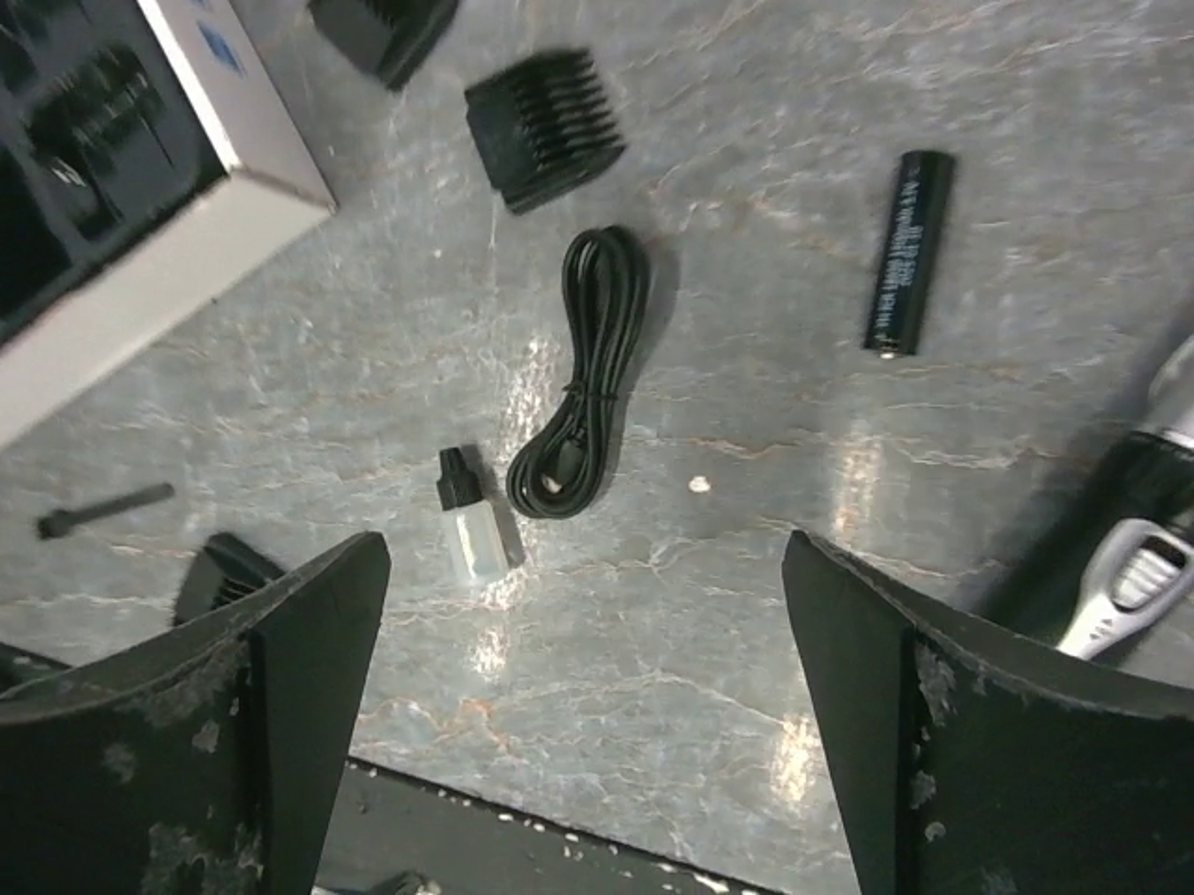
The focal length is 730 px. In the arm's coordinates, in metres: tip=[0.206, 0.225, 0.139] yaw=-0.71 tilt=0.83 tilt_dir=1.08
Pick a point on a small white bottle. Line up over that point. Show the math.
Small white bottle: pixel (471, 523)
Going straight down, the gripper lands at: (667, 483)
Offset right in the image ≈ -0.073 m
Offset up in the image ≈ -0.014 m
Image right, in the arm's axes = (cos(yaw), sin(yaw)) = (cos(-0.71), sin(-0.71)) = (0.758, -0.652)
Image up, in the arm's axes = (-sin(yaw), cos(yaw)) = (0.652, 0.758)
Move = offset right · image right + offset up · image up = -0.073 · (0.758, -0.652) + (-0.014) · (0.652, 0.758) = (-0.064, 0.037) m
New position = tip + move = (0.206, 0.225) + (-0.064, 0.037) = (0.142, 0.262) m
Distance to move = √((-0.064)² + 0.037²) = 0.074 m
Lined up before the move (within 0.02 m)? 0.074 ≥ 0.02, so no
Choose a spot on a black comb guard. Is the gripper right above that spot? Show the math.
Black comb guard: pixel (541, 120)
Going straight down, the gripper lands at: (667, 483)
Offset right in the image ≈ -0.044 m
Offset up in the image ≈ 0.134 m
Image right, in the arm's axes = (cos(yaw), sin(yaw)) = (cos(-0.71), sin(-0.71)) = (0.758, -0.652)
Image up, in the arm's axes = (-sin(yaw), cos(yaw)) = (0.652, 0.758)
Move = offset right · image right + offset up · image up = -0.044 · (0.758, -0.652) + 0.134 · (0.652, 0.758) = (0.054, 0.130) m
New position = tip + move = (0.206, 0.225) + (0.054, 0.130) = (0.260, 0.355) m
Distance to move = √(0.054² + 0.130²) = 0.141 m
Lined up (within 0.02 m)? 0.141 ≥ 0.02, so no
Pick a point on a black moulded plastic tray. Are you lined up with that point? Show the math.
Black moulded plastic tray: pixel (105, 150)
Going straight down, the gripper lands at: (667, 483)
Offset right in the image ≈ -0.204 m
Offset up in the image ≈ 0.127 m
Image right, in the arm's axes = (cos(yaw), sin(yaw)) = (cos(-0.71), sin(-0.71)) = (0.758, -0.652)
Image up, in the arm's axes = (-sin(yaw), cos(yaw)) = (0.652, 0.758)
Move = offset right · image right + offset up · image up = -0.204 · (0.758, -0.652) + 0.127 · (0.652, 0.758) = (-0.072, 0.229) m
New position = tip + move = (0.206, 0.225) + (-0.072, 0.229) = (0.134, 0.454) m
Distance to move = √((-0.072)² + 0.229²) = 0.240 m
Lined up (within 0.02 m)? 0.240 ≥ 0.02, so no
